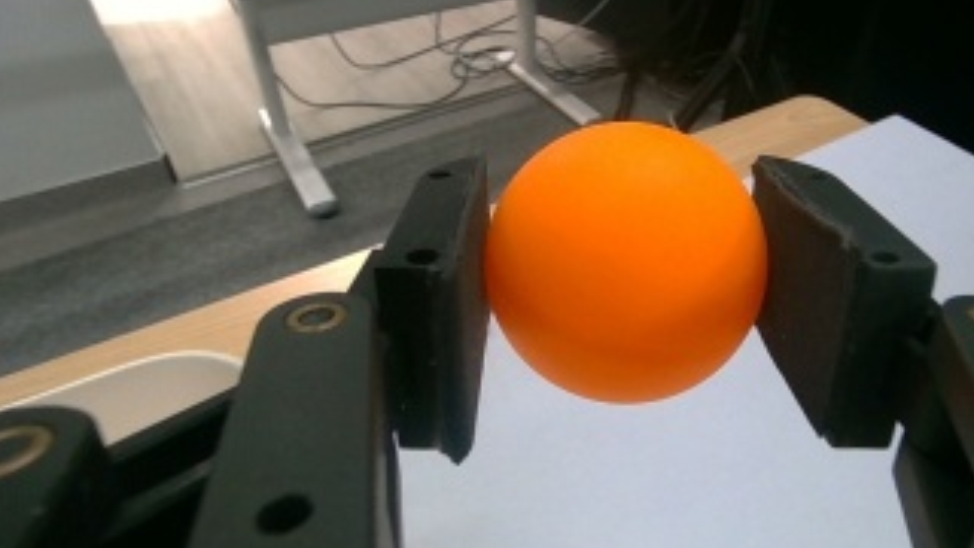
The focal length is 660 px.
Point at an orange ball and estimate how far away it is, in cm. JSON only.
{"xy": [625, 251], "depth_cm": 9.8}
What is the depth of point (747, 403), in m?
0.38
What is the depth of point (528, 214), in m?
0.10
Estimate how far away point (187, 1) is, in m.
2.50
